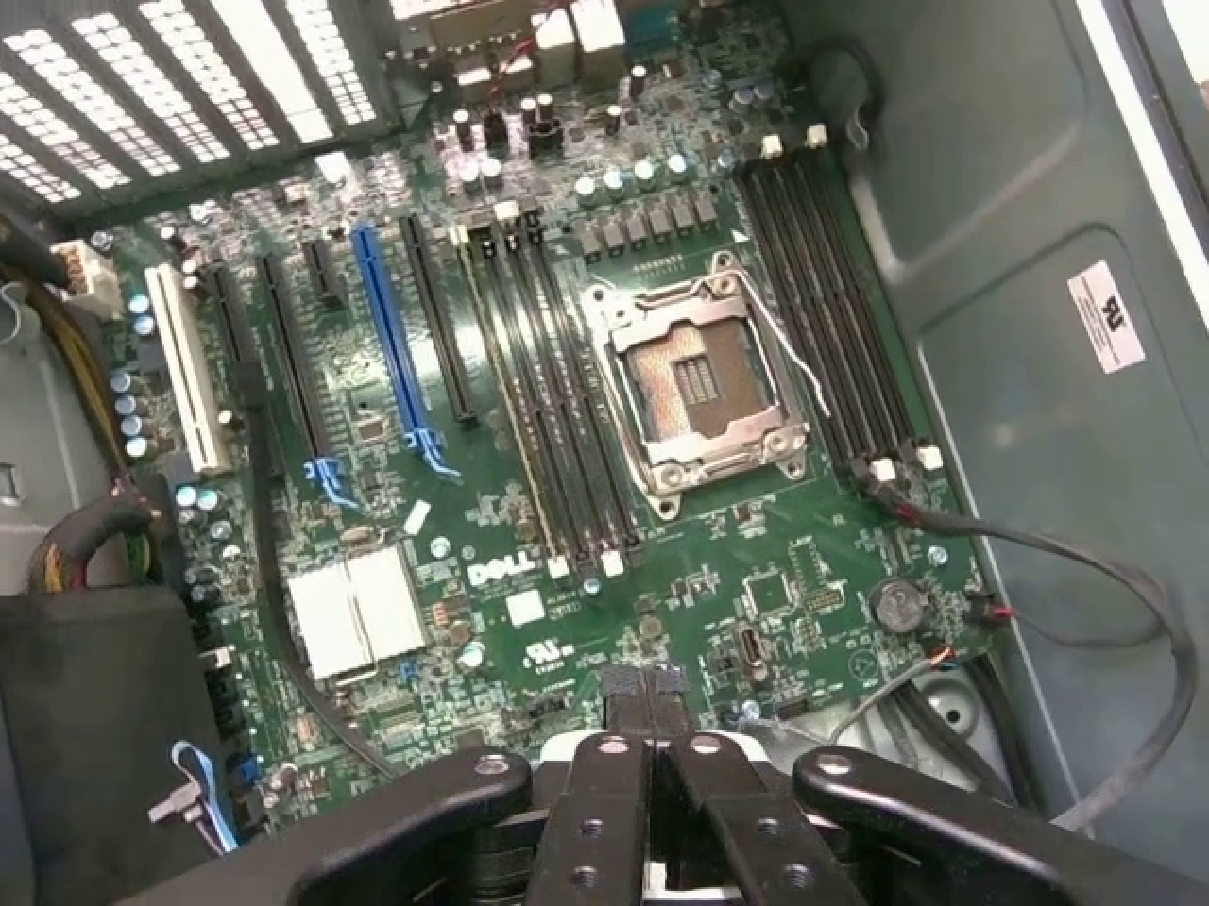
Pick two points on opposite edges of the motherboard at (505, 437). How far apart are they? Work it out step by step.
Actual size ~ 31.2 cm
Edges: (182, 538), (891, 318)
Apparent size = sqrt((891 - 182)**2 + (538 - 318)**2) = 742 px
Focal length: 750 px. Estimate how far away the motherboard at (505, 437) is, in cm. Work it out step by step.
Distance from the camera = focal length * actual size / apparent size = 750 * 31.2 / 742 = 31.5 cm
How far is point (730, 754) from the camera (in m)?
0.11
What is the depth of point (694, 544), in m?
0.31
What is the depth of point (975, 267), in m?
0.27
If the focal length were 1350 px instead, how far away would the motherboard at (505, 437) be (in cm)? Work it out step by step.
Distance from the camera = focal length * actual size / apparent size = 1350 * 31.2 / 742 = 56.8 cm
